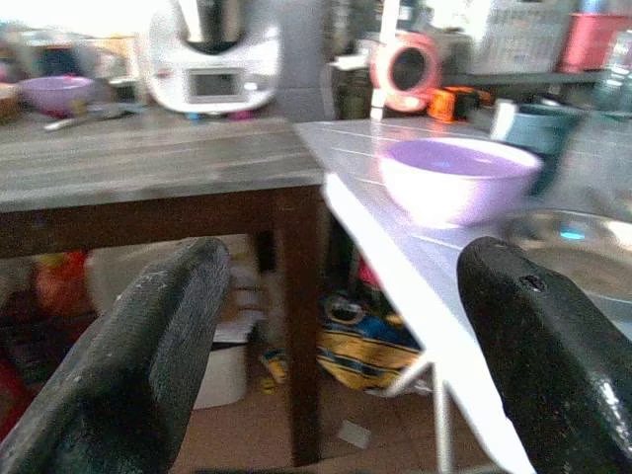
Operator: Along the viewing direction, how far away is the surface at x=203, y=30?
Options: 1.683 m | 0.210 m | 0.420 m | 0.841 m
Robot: 0.841 m
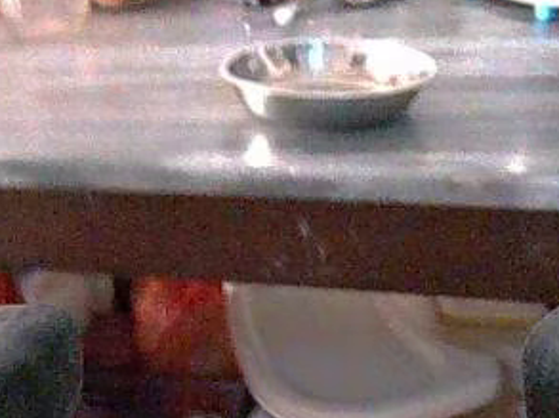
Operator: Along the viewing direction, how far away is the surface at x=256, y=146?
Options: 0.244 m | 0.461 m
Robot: 0.461 m
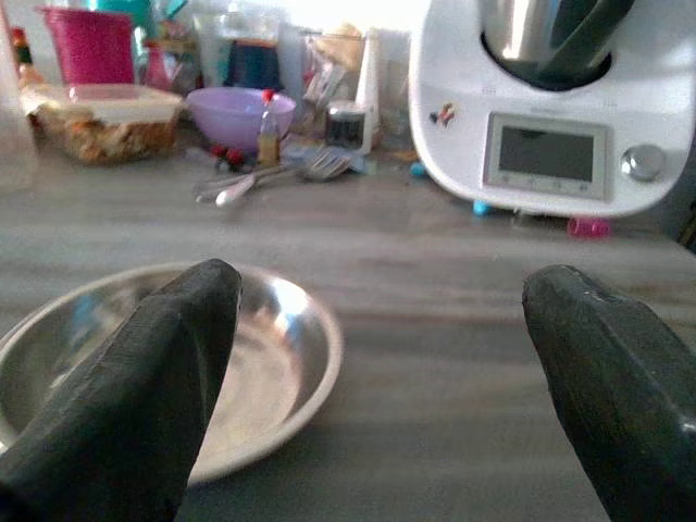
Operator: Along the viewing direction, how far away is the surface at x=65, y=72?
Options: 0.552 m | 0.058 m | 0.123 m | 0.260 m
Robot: 0.552 m
